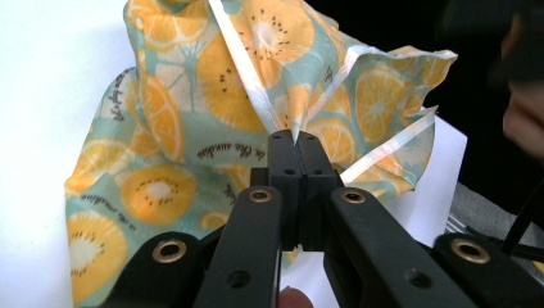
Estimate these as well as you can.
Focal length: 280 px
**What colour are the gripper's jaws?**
The gripper's jaws are black.

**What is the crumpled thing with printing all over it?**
A patterned fabric item, possibly a bag

**In three-dimensional space, how far apart are pixel (116, 117) and the cloth bag at (193, 116)? [centimetres] Reply in plain English.**
A straight line from pixel (116, 117) to the cloth bag at (193, 116) would be 7.3 cm long.

**For this image, determine the depth of the cloth bag at (193, 116). [centimetres] Reply in plain English.**
Along the camera's viewing axis, the cloth bag at (193, 116) is 14.7 cm out.

**Estimate, in the real 3D scene, the distance from pixel (294, 229) to pixel (295, 50). [centimetres] Reply in plain English.**
The Euclidean distance from pixel (294, 229) to pixel (295, 50) measures 8.7 cm.

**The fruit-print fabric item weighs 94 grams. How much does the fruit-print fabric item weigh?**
It weighs 94 grams.

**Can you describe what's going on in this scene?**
A black two-jawed gripper is closed at the edge of a crumpled piece of fabric printed with orange and kiwi slices on a pale green background. The fabric rests on a white surface, and part of a person's hand is blurred in the dark area at the right.

**Pixel (96, 177) is how far from the camera? [centimetres] Reply in plain English.**
The distance between the lens and pixel (96, 177) is 17.0 cm.

